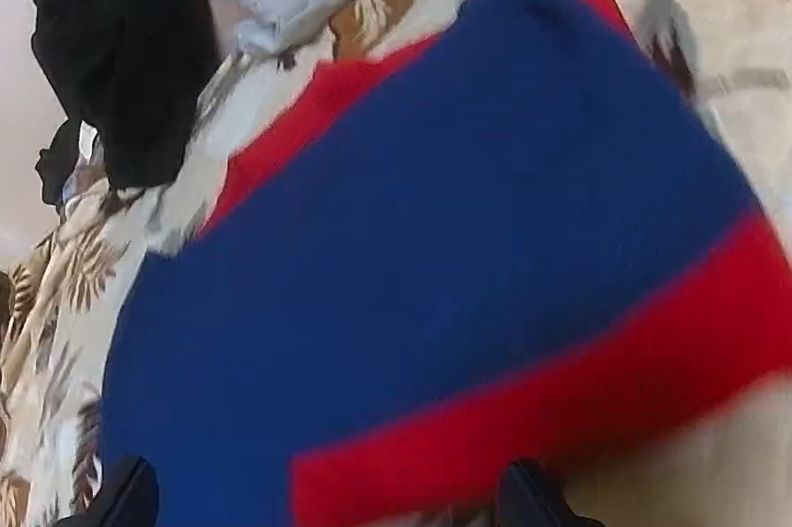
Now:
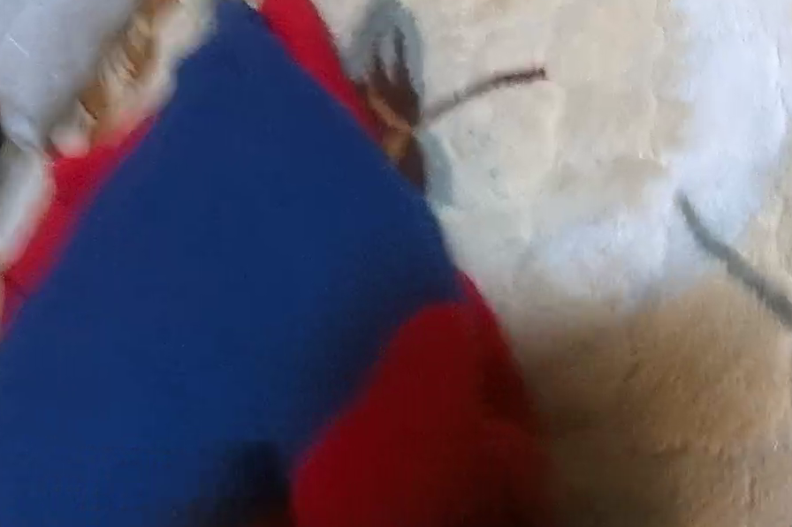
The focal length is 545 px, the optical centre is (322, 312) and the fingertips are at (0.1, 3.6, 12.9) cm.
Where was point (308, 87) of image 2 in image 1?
[619, 47]
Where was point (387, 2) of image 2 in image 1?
out of view
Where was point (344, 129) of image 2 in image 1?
[656, 87]
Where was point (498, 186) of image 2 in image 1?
[756, 153]
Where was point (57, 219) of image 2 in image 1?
[309, 120]
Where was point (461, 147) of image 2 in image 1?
[729, 123]
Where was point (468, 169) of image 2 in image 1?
[735, 138]
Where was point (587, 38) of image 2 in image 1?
out of view
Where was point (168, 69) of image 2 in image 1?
[438, 9]
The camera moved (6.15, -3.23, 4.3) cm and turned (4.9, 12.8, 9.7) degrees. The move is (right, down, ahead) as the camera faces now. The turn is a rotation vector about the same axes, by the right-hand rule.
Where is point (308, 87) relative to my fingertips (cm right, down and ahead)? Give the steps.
Same point in image 1: (619, 47)
Lens distortion: too large to triangulate
Estimated depth ≈ 14.6 cm
Right of the camera ≈ -0.4 cm
Down from the camera ≈ -6.4 cm
From the fingertips = (right, down, depth) − fingertips = (-0.4, -6.4, 14.6) − (0.1, 3.6, 12.9) = (-0.5, -10.0, 1.7) cm
If I closed now, would that point be between the fingertips? no
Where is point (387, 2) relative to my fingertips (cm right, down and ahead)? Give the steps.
Same point in image 1: out of view, so can't triangulate
Estimated depth ≈ 17.6 cm
Right of the camera ≈ 2.4 cm
Down from the camera ≈ -11.5 cm
From the fingertips = (right, down, depth) − fingertips = (2.4, -11.5, 17.6) − (0.1, 3.6, 12.9) = (2.3, -15.1, 4.7) cm
If I closed now, would that point be between the fingertips? no
